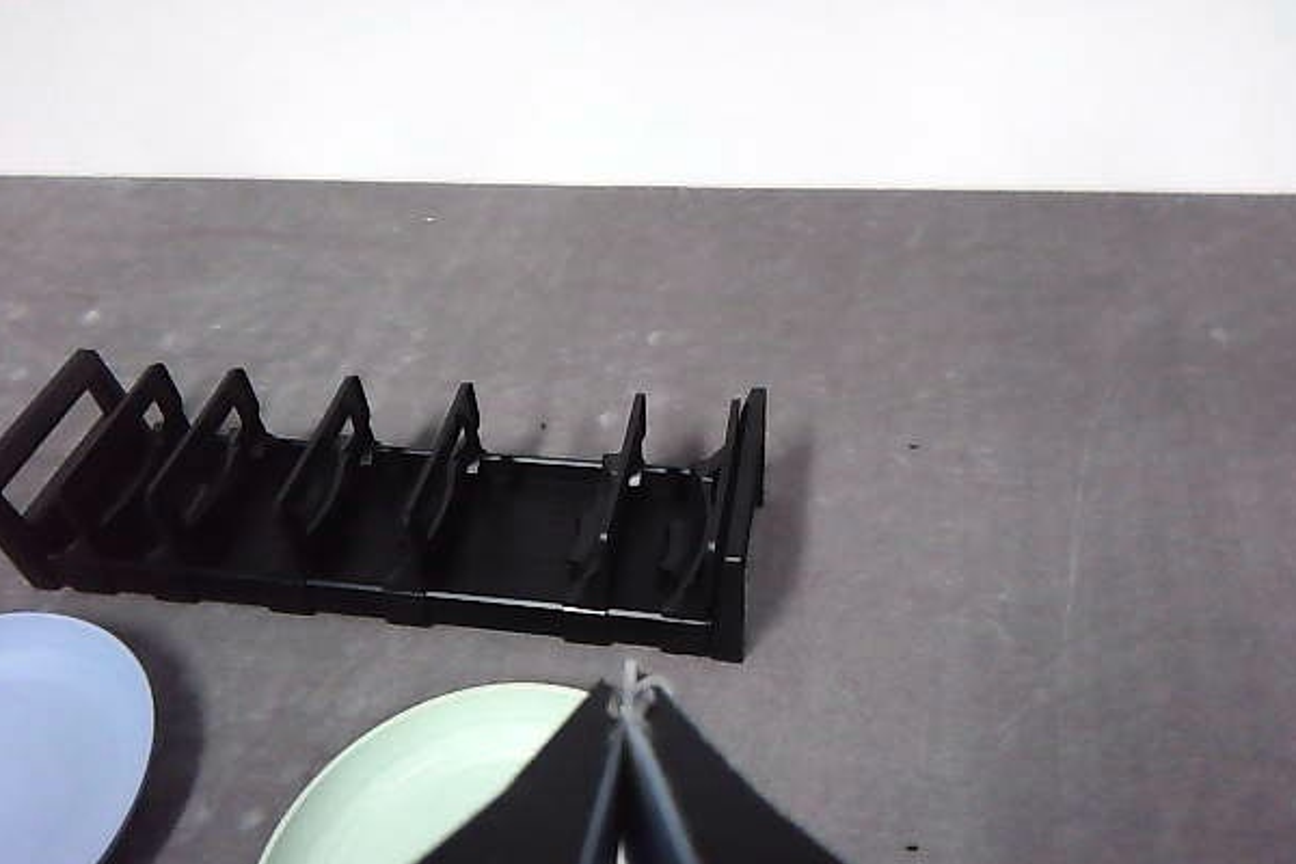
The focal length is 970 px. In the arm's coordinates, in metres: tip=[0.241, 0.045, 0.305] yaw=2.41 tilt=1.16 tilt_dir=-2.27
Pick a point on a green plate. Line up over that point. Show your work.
Green plate: at (405, 813)
Going straight down, the gripper lands: below the picture
Error right in the picture ~ -0.120 m
Error up in the picture ~ 0.141 m
Picture right, in the arm's axes = (cos(yaw), sin(yaw)) = (cos(2.41), sin(2.41)) = (-0.744, 0.668)
Picture up, in the arm's axes = (-sin(yaw), cos(yaw)) = (-0.668, -0.744)
Move = error right * picture right + error up * picture up = -0.120 * (-0.744, 0.668) + 0.141 * (-0.668, -0.744) = (-0.005, -0.185) m
Goal = tip + move = (0.241, 0.045) + (-0.005, -0.185) = (0.236, -0.140) m
Distance to move = sqrt((-0.005)**2 + (-0.185)**2) = 0.185 m
Already lined up (within 0.02 m)? 0.185 >= 0.02, so no
